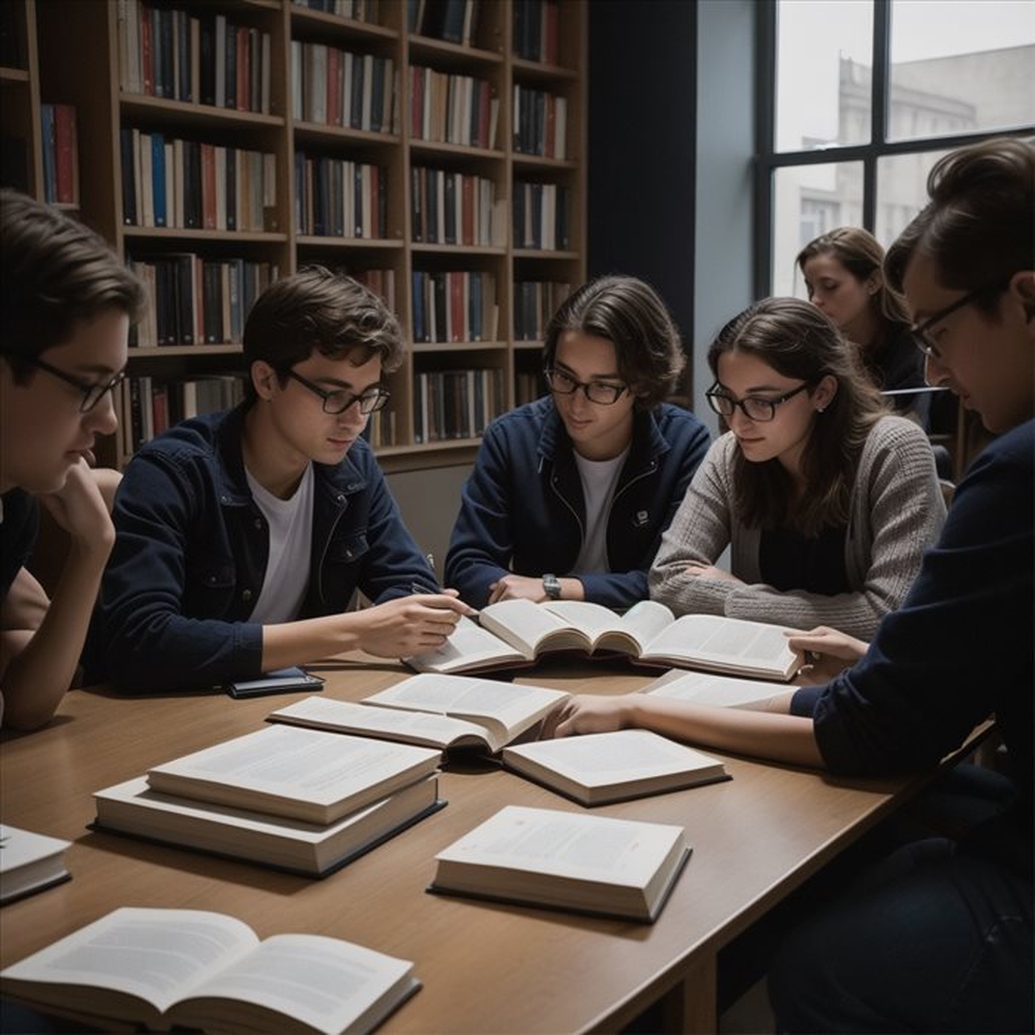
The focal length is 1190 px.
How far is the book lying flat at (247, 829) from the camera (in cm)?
121.5
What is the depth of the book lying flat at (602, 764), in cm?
140.9
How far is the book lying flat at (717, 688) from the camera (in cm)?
170.9
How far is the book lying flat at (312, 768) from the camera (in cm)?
126.4
